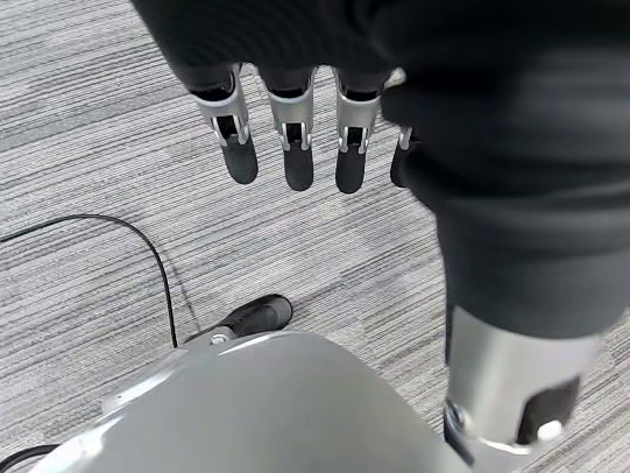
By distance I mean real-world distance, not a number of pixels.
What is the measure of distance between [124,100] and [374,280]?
50.3cm

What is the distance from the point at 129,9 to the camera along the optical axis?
25.41 inches

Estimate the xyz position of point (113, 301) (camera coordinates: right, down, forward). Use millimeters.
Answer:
(-308, 101, 576)

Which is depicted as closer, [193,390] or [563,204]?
[563,204]

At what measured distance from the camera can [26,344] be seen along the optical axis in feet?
1.82

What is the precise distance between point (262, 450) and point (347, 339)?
0.51 meters

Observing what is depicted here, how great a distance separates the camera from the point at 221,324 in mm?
582

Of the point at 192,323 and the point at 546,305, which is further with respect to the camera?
the point at 192,323

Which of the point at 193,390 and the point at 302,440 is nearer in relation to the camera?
the point at 302,440

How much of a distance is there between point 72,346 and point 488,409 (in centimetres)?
64.0

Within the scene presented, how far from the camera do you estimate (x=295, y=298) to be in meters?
0.61

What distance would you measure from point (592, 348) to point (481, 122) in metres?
0.05

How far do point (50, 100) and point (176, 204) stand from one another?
241mm

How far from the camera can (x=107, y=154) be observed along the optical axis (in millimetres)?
606

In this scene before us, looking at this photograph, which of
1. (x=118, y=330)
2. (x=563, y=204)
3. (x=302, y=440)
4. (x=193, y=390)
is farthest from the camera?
(x=118, y=330)

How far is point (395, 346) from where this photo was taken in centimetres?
62.3

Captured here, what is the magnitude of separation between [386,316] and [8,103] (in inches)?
26.83

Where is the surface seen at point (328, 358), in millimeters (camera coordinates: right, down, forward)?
(6, 52, 152)

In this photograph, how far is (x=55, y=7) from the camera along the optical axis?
2.058ft

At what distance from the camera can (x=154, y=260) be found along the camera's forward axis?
59.3 cm

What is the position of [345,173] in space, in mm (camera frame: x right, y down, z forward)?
(16, -35, 202)

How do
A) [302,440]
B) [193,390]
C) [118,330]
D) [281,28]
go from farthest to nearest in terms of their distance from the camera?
1. [118,330]
2. [193,390]
3. [302,440]
4. [281,28]

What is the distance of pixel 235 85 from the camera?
13.4cm
